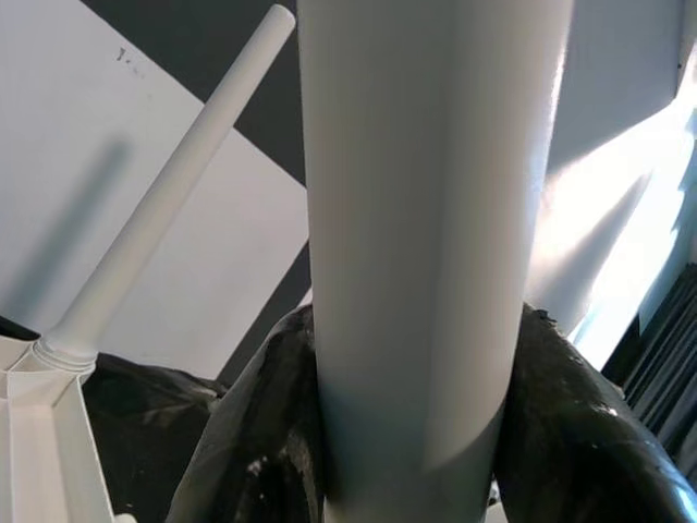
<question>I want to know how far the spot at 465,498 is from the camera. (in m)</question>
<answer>0.07 meters or so.</answer>
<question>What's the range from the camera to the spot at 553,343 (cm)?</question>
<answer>About 7 centimeters from the camera.</answer>
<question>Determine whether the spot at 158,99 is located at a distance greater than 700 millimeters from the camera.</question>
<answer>no</answer>
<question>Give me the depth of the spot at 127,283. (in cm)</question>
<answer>Around 38 centimeters.</answer>
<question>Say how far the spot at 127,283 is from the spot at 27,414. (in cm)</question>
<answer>They're about 12 centimeters apart.</answer>
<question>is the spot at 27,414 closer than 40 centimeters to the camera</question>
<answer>yes</answer>
